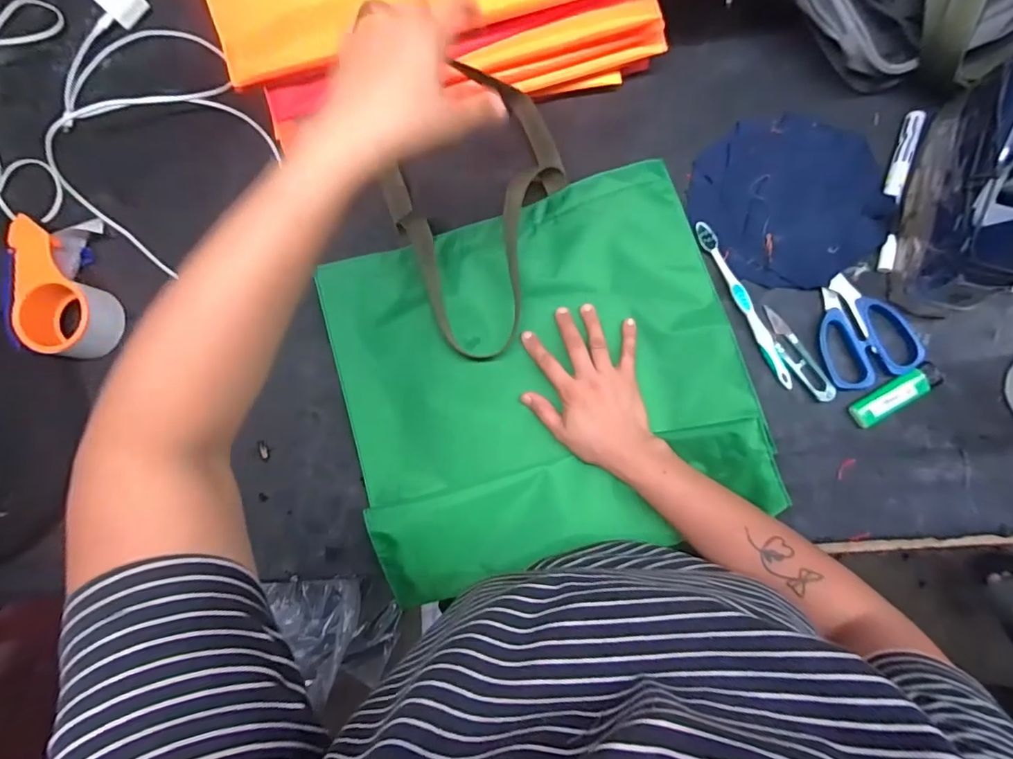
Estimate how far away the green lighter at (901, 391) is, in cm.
42.7
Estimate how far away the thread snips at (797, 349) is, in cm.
44.5
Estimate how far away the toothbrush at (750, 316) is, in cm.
45.3
